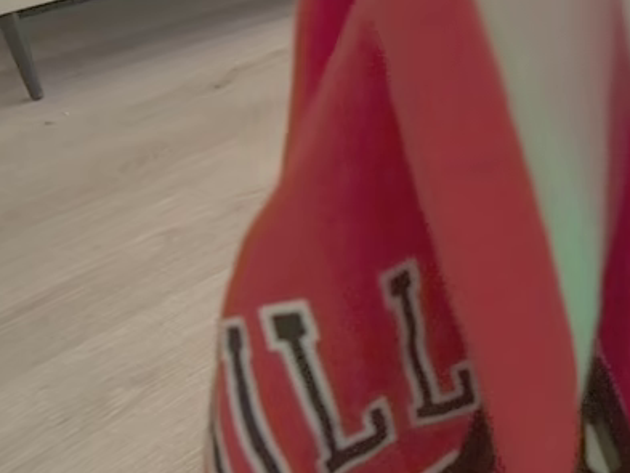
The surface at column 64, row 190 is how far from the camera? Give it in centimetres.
Maybe 120.9cm.

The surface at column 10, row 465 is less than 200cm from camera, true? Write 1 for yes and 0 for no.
1

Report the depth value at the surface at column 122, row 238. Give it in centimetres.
Maybe 109.4cm.

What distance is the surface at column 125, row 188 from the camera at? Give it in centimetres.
Approximately 119.7cm.

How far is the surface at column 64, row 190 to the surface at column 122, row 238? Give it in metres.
Close to 0.163m.

